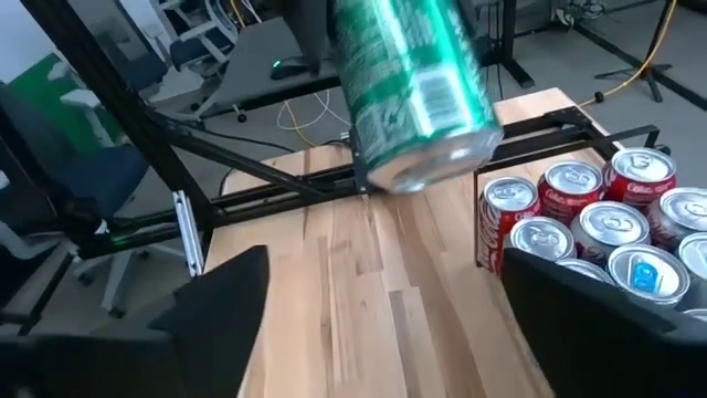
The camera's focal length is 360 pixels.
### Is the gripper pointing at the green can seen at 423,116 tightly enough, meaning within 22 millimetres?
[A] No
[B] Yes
A

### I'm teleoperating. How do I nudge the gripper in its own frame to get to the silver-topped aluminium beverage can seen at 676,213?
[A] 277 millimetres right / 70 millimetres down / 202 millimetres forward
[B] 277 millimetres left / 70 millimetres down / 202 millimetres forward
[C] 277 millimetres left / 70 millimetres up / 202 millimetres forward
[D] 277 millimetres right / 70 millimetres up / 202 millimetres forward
A

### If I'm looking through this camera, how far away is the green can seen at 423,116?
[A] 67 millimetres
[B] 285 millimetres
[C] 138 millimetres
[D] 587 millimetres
C

